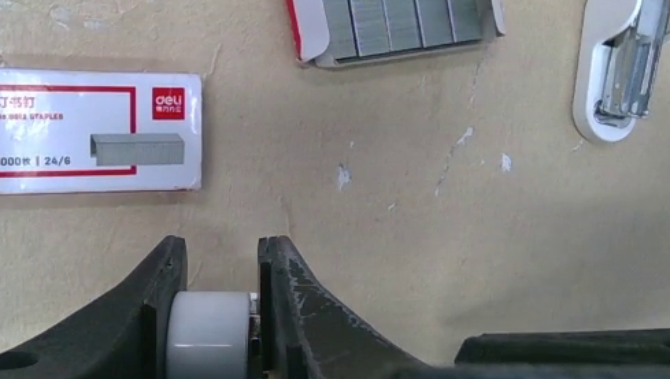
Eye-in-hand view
Depth-wise, of the point at (36, 308) and the point at (362, 144), the nearer is the point at (36, 308).
The picture puts the point at (404, 115) at a depth of 227 mm.
The point at (132, 186) lies at roughly 174 mm from the camera.
Looking through the camera, the point at (8, 175) is about 159 mm away.
In the real scene, the point at (8, 175) and the point at (36, 308) are separated by 47 mm, point to point.
The point at (230, 144) lies at roughly 201 mm from the camera.
The distance between the camera and the point at (251, 96) comes out to 202 mm.
